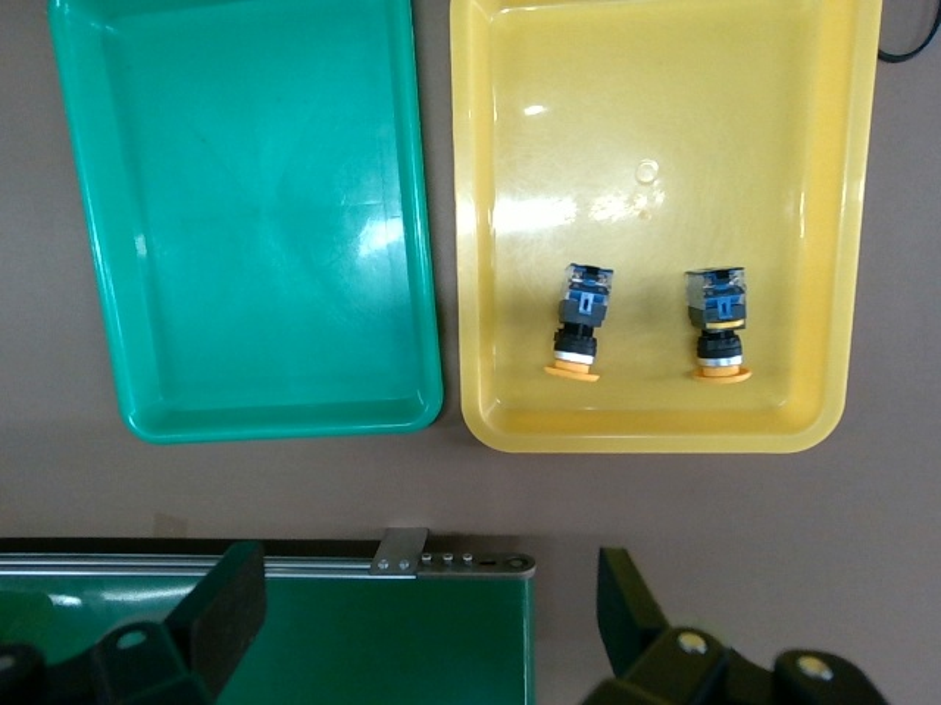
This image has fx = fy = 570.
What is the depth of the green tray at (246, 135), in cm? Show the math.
Physical span ≈ 25.0 cm
Opposite edges: (88, 227), (423, 199)
Span in pixels = √((423 - 88)² + (227 - 199)²) = 336 px
Depth = focal length · physical span / span in pixels = 570 · 25.0 / 336 = 42.4 cm
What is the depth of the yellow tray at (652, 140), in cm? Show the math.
Physical span ≈ 26.4 cm
Opposite edges: (458, 226), (859, 226)
Span in pixels = 859 - 458 = 401 px
Depth = focal length · physical span / span in pixels = 570 · 26.4 / 401 = 37.5 cm
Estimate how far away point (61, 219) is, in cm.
44.0
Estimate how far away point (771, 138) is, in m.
0.39
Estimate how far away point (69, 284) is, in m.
0.45
